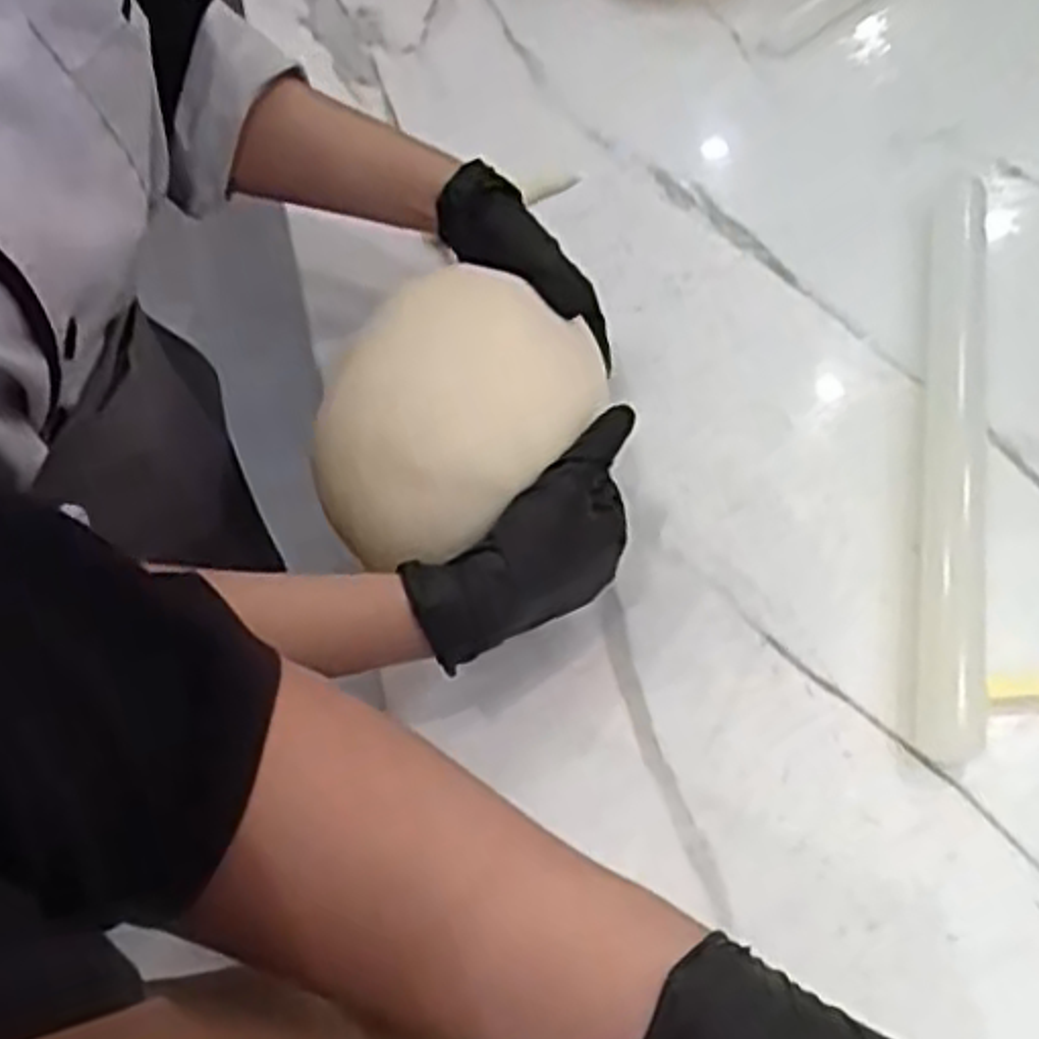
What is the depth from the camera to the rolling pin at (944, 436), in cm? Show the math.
Edge pixels: (947, 178), (944, 768)
Actual size parallel to the image plane ≈ 34.8 cm
Size in pixels = sqrt((947 - 944)^2 + (768 - 178)^2) = 590 px
Focal length ≈ 1140 px
Depth = focal length * actual size / size in pixels = 1140 * 34.8 / 590 = 67.2 cm
